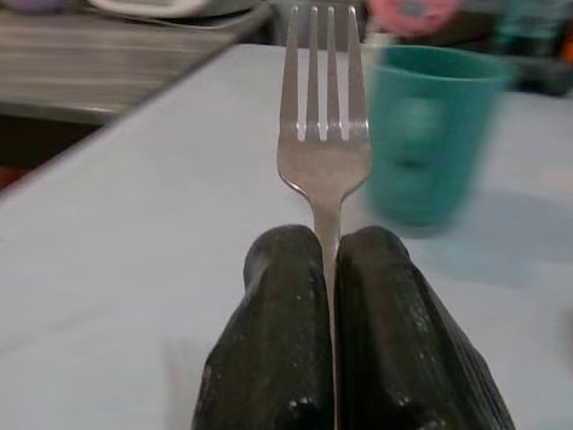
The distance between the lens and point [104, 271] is 25.0 cm.
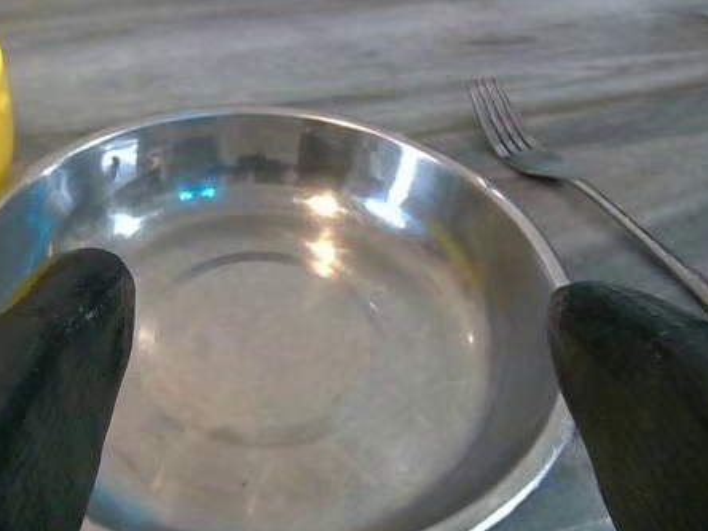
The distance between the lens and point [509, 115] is 31.5 cm.
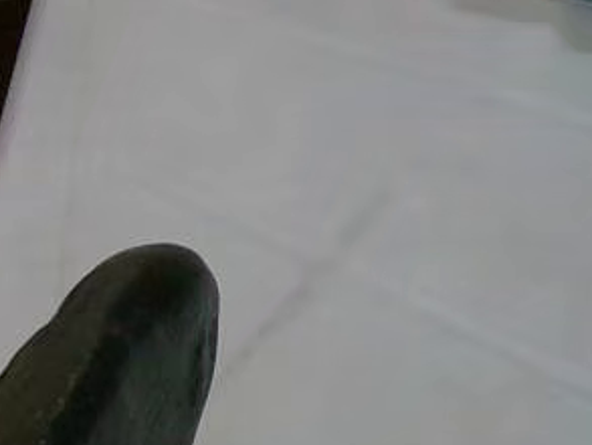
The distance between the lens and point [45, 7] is 40.8 cm.
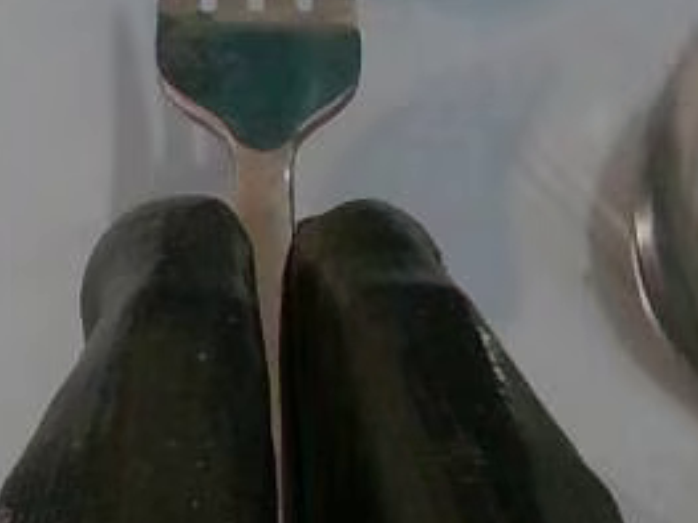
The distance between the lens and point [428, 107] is 15.4 cm.
